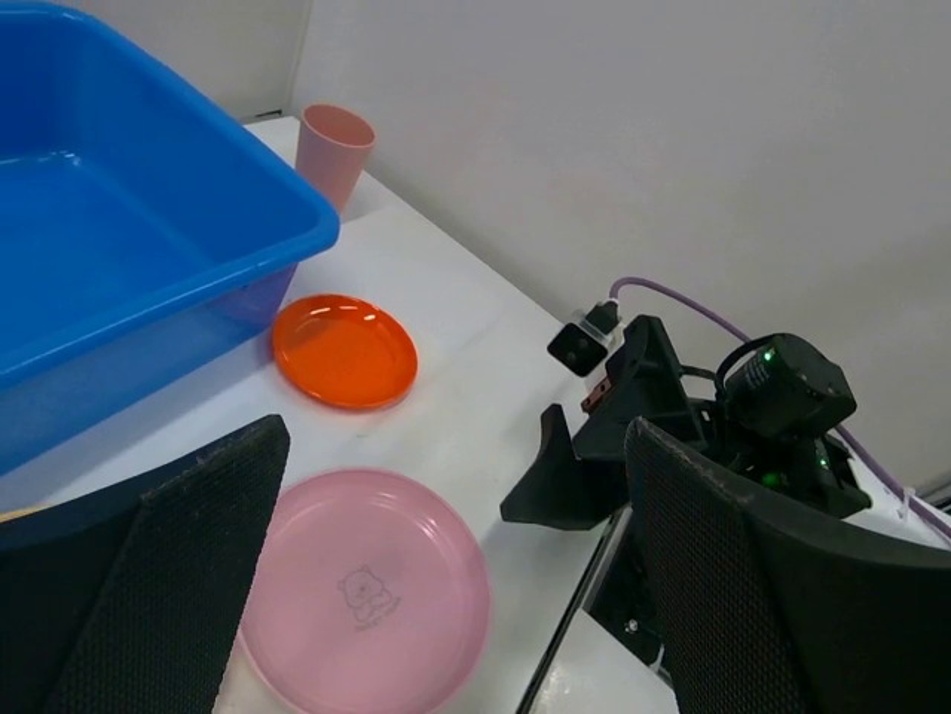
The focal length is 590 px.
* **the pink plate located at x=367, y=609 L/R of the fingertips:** left
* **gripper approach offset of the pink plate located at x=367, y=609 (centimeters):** 5.5
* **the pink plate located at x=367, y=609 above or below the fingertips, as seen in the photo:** below
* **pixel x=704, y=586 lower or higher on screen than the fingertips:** lower
